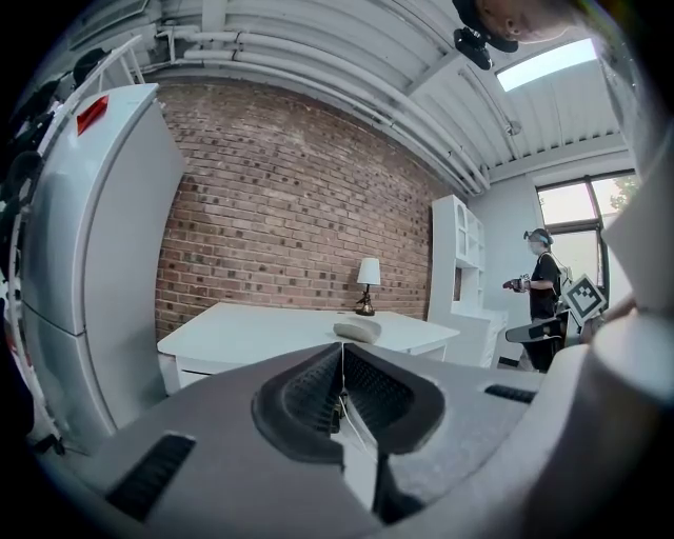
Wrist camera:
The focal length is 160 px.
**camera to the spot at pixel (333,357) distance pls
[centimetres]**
9.4 cm

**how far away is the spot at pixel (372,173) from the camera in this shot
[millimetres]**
1243 mm

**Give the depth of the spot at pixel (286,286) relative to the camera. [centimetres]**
92.9 cm

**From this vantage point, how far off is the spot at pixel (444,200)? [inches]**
55.0 in

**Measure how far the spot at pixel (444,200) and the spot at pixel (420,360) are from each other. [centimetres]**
184.7 cm

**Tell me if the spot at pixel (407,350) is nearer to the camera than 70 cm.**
yes

